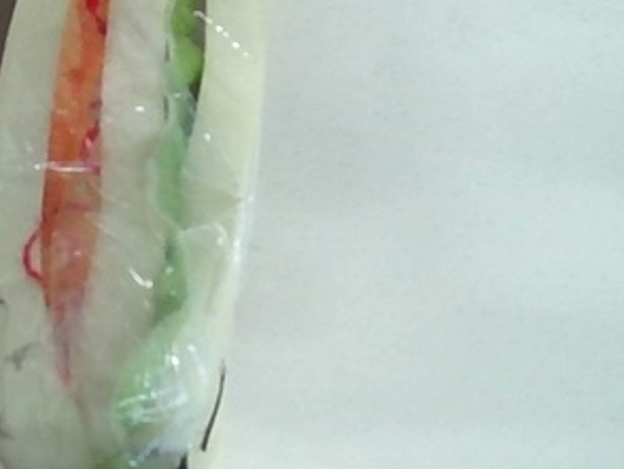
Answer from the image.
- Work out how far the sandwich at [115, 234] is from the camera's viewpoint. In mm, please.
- roughly 124 mm
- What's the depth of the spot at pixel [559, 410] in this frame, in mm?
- roughly 303 mm
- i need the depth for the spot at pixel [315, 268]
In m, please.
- roughly 0.267 m
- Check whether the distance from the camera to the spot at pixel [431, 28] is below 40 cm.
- yes
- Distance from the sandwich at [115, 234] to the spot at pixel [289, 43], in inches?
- roughly 5.1 in
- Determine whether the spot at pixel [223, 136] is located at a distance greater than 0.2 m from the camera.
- no
